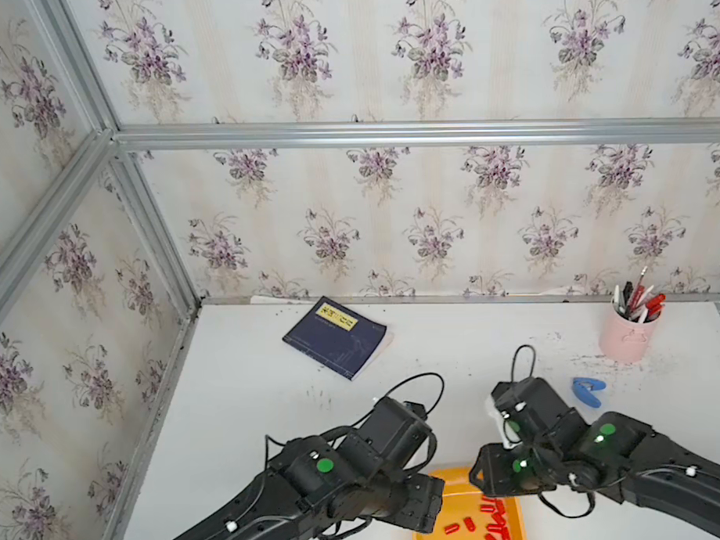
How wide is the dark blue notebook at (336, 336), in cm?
12.8
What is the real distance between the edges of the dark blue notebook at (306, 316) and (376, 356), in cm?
18.1
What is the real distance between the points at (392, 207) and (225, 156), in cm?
30.8
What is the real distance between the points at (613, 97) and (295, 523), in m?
0.847
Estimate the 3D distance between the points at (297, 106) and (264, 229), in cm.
27.2
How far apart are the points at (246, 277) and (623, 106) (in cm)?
80.7
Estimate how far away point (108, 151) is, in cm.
92.5
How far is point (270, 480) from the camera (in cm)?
51.2
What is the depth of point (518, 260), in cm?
119.5
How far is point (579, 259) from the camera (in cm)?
120.9
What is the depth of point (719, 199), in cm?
110.1
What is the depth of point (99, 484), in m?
0.951
